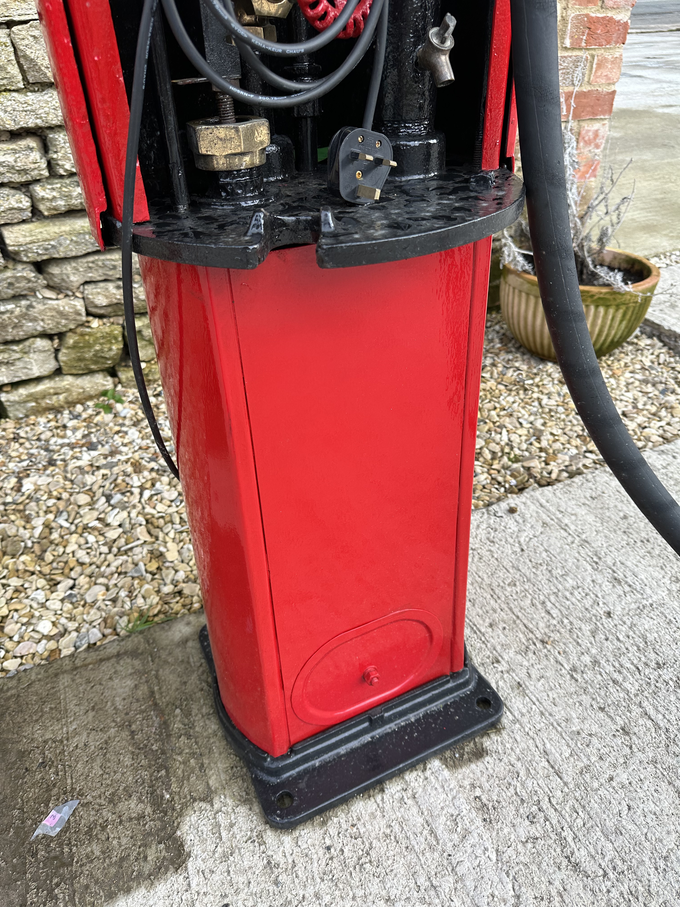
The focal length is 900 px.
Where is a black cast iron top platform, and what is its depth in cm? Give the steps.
Pixel: (334, 222)
Opposite edges: (110, 240), (523, 204)
Apparent size = √((523 - 110)² + (240 - 204)²) = 415 px
Real size ≈ 35.8 cm
Depth = focal length · real size / apparent size = 900 · 35.8 / 415 = 77.6 cm
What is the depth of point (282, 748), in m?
1.121
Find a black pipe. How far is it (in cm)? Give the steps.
Pixel: (170, 115)
Opposite edges: (157, 10), (182, 213)
Apparent size = √((182 - 157)² + (213 - 10)²) = 205 px
Real size ≈ 17.6 cm
Depth = focal length · real size / apparent size = 900 · 17.6 / 205 = 77.3 cm
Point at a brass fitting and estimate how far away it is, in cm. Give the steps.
Pixel: (229, 142)
Opposite edges: (189, 144), (268, 140)
Apparent size = √((268 - 189)² + (144 - 140)²) = 79 px
Real size ≈ 7.0 cm
Depth = focal length · real size / apparent size = 900 · 7.0 / 79 = 79.7 cm
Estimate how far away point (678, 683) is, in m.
1.236
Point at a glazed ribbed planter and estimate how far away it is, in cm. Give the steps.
Pixel: (595, 299)
Opposite edges: (504, 317), (651, 296)
Apparent size = √((651 - 504)² + (317 - 296)²) = 148 px
Real size ≈ 33.6 cm
Depth = focal length · real size / apparent size = 900 · 33.6 / 148 = 204.3 cm
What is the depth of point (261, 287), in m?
0.806
